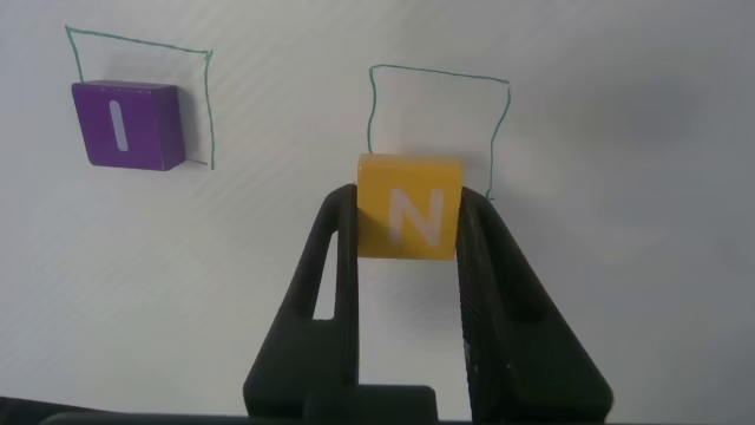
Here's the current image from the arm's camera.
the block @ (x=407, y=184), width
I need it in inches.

1.2 in

